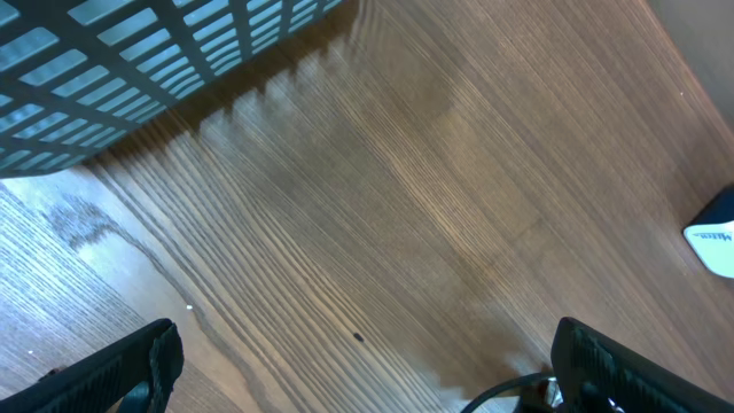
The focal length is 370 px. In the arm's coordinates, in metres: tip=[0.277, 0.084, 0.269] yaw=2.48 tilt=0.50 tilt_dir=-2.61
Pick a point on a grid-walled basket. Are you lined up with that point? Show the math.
Grid-walled basket: pixel (106, 59)
Where the gripper would land: (309, 242)
Gap right in the picture ~ -0.110 m
Gap up in the picture ~ 0.105 m
Picture right, in the arm's axes = (cos(yaw), sin(yaw)) = (cos(2.48), sin(2.48)) = (-0.789, 0.614)
Picture up, in the arm's axes = (-sin(yaw), cos(yaw)) = (-0.614, -0.789)
Move = gap right * picture right + gap up * picture up = -0.110 * (-0.789, 0.614) + 0.105 * (-0.614, -0.789) = (0.022, -0.150) m
Target = tip + move = (0.277, 0.084) + (0.022, -0.150) = (0.299, -0.066) m
Distance to move = sqrt(0.022**2 + (-0.150)**2) = 0.152 m
Lined up (within 0.02 m)? 0.152 >= 0.02, so no
